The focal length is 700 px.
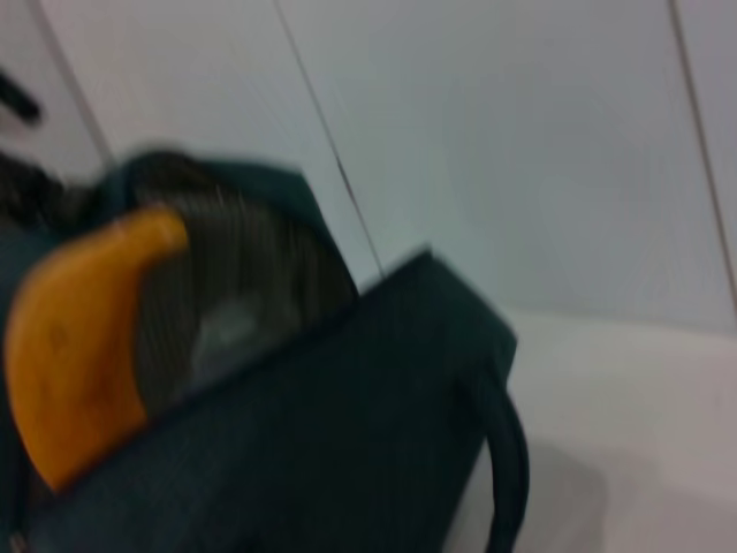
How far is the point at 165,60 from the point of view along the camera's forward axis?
2.910 ft

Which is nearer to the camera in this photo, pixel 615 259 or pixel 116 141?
pixel 615 259

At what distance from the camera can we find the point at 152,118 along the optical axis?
1.051 metres

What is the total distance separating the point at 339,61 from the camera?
62.0 cm

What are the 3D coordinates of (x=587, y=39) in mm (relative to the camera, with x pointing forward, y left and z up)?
(430, -129, 146)

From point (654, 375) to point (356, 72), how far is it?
1.143ft

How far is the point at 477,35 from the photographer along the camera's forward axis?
1.606 feet

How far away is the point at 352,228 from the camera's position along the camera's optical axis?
741 millimetres

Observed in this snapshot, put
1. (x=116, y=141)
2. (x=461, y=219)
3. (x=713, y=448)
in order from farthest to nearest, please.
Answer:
(x=116, y=141) > (x=461, y=219) > (x=713, y=448)

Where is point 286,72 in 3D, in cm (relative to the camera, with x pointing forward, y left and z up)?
(69.2, 8.9, 20.5)

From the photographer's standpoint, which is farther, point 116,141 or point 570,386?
point 116,141

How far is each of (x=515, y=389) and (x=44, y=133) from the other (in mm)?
1175

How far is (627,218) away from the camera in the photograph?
0.469 metres

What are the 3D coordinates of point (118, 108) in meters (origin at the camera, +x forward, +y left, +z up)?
(1.203, 0.441, 0.291)

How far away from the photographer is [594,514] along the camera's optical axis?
0.373 metres

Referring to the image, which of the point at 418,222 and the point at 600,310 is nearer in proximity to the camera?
the point at 600,310

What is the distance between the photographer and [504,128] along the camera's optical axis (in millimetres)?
511

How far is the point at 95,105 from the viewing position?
4.327ft

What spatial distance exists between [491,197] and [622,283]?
123 millimetres

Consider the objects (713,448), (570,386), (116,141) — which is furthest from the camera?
(116,141)

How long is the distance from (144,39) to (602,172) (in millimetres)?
670

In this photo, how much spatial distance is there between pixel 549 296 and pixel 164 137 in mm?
698

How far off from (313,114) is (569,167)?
0.296 metres
